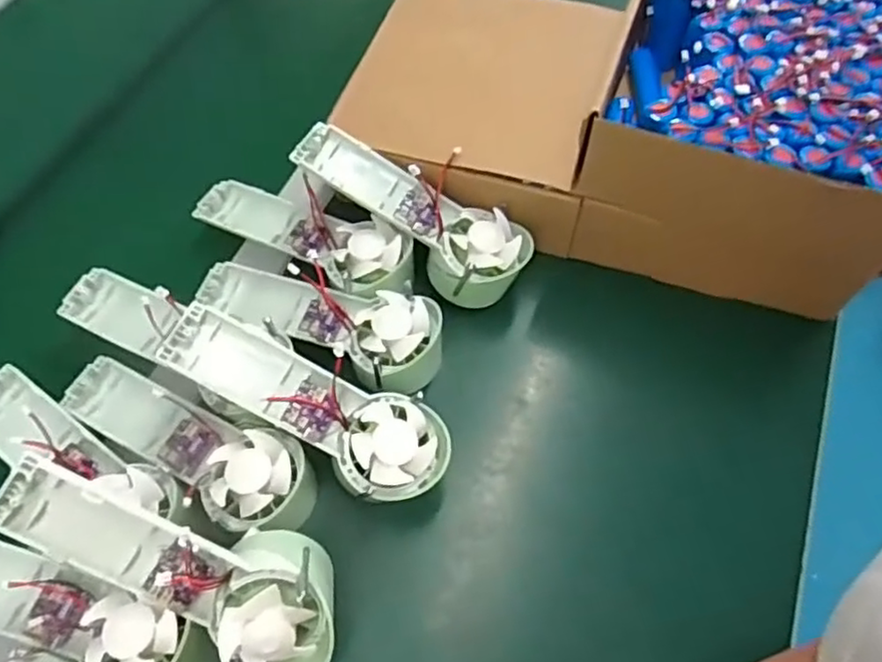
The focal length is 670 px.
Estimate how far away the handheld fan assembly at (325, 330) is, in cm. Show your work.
Edge pixels: (195, 299), (441, 342)
Actual size ≈ 17.2 cm
Apparent size = √((441 − 195)² + (342 − 299)²) = 250 px
Depth = focal length × actual size / apparent size = 670 × 17.2 / 250 = 46.1 cm
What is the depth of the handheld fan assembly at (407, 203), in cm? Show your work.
Edge pixels: (308, 131), (512, 284)
Actual size ≈ 18.2 cm
Apparent size = √((512 − 308)² + (284 − 131)²) = 255 px
Depth = focal length × actual size / apparent size = 670 × 18.2 / 255 = 47.8 cm
